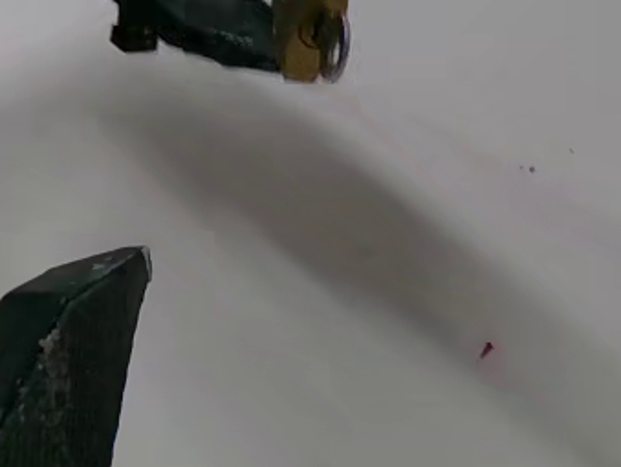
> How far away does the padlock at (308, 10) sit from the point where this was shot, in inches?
~6.0 inches
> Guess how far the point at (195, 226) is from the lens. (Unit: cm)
~26.6 centimeters
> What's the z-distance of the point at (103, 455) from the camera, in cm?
~8.6 centimeters
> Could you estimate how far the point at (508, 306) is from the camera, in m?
~0.222 meters
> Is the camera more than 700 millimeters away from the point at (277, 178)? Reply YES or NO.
NO
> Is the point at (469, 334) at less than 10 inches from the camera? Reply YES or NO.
YES
